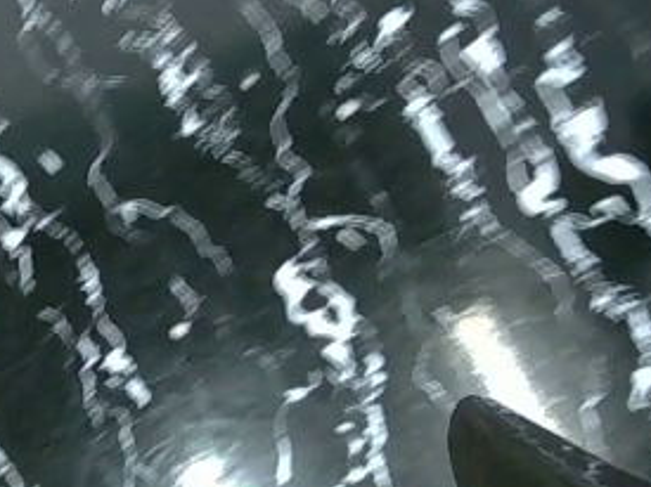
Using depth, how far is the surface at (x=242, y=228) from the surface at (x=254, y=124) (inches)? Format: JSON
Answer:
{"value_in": 2.0}
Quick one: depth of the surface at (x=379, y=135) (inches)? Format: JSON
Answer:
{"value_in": 17.8}
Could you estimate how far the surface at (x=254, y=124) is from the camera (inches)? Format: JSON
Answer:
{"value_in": 17.2}
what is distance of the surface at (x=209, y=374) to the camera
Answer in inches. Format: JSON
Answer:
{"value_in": 15.5}
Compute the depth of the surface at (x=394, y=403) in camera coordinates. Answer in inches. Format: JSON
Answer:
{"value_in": 16.3}
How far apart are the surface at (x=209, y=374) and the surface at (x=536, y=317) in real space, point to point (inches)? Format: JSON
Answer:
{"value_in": 6.2}
